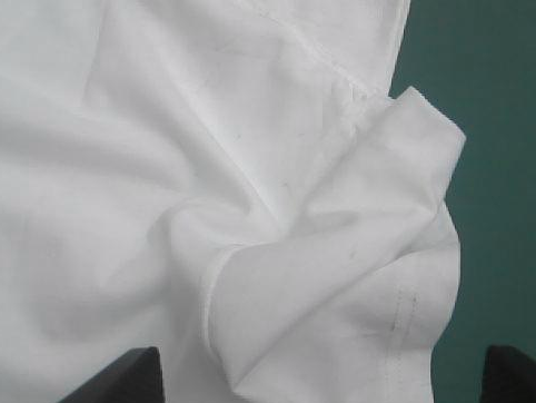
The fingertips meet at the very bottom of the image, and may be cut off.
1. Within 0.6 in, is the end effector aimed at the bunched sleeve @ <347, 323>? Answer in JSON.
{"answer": false}
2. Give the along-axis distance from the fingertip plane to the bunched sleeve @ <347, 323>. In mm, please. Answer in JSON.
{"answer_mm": 92}
